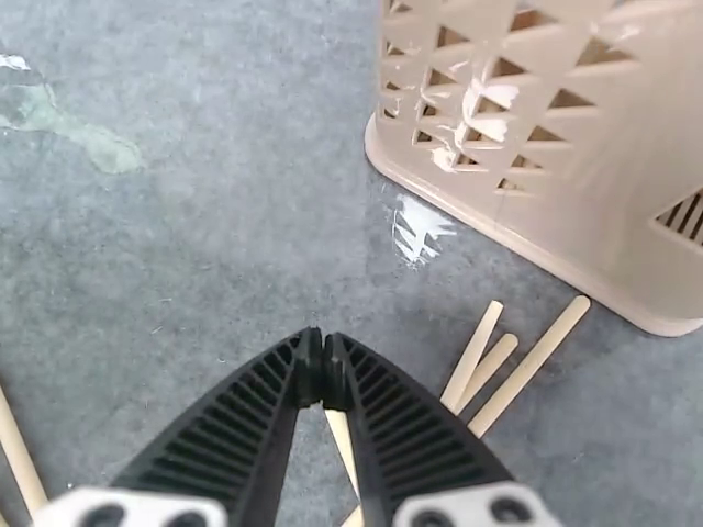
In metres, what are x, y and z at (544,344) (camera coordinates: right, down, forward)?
(0.067, 0.029, 0.183)

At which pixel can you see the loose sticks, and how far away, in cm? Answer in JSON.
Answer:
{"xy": [527, 363], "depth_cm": 18.1}

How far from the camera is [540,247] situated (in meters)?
0.19

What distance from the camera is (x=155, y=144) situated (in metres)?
0.21

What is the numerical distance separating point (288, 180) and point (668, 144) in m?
0.14

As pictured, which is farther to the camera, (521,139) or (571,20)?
(521,139)

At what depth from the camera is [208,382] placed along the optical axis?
18.0 cm

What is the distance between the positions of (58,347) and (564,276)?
0.19 meters

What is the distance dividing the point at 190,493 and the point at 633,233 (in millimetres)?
133

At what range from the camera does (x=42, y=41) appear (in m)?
0.22

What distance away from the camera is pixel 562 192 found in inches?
5.78

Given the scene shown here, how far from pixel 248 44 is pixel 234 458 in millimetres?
192

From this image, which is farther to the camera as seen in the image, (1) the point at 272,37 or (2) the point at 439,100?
(1) the point at 272,37

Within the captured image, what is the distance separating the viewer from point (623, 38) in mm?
92

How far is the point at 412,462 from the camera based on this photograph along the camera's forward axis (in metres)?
0.09

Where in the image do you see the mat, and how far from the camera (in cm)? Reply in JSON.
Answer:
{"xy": [166, 243], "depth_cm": 19.5}

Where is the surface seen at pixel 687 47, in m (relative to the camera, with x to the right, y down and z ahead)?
(0.057, -0.038, 0.086)

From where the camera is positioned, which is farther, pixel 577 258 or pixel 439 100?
pixel 577 258

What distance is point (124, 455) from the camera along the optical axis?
172mm
